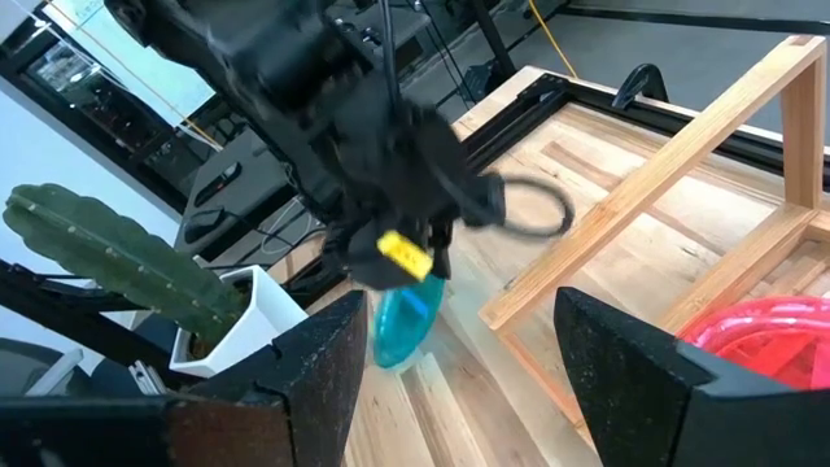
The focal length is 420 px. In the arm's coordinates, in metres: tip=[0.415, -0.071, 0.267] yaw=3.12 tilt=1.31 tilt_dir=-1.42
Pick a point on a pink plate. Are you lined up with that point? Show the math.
Pink plate: at (765, 330)
Spot straight below the gripper: below the picture
Error right in the picture ≈ 0.116 m
Error up in the picture ≈ 0.119 m
Picture right, in the arm's axes = (cos(yaw), sin(yaw)) = (cos(3.12), sin(3.12)) = (-1.000, 0.022)
Picture up, in the arm's axes = (-sin(yaw), cos(yaw)) = (-0.022, -1.000)
Move = error right * picture right + error up * picture up = 0.116 * (-1.000, 0.022) + 0.119 * (-0.022, -1.000) = (-0.119, -0.116) m
Target = tip + move = (0.415, -0.071) + (-0.119, -0.116) = (0.296, -0.187) m
Length of the move = sqrt((-0.119)^2 + (-0.116)^2) = 0.166 m
Lined up (within 0.02 m)? 0.166 >= 0.02, so no
